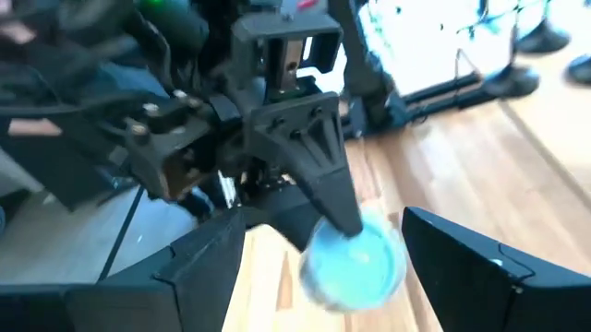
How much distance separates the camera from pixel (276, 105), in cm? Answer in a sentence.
Looking through the camera, pixel (276, 105) is about 15.9 centimeters away.
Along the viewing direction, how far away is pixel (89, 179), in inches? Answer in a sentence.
The depth of pixel (89, 179) is 99.3 inches.
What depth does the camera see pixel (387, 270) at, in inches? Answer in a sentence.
The camera is separated from pixel (387, 270) by 5.8 inches.
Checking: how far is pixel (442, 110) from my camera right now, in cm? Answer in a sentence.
Looking through the camera, pixel (442, 110) is about 65.4 centimeters away.
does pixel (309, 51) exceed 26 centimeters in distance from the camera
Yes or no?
No
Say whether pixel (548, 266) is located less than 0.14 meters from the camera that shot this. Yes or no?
Yes
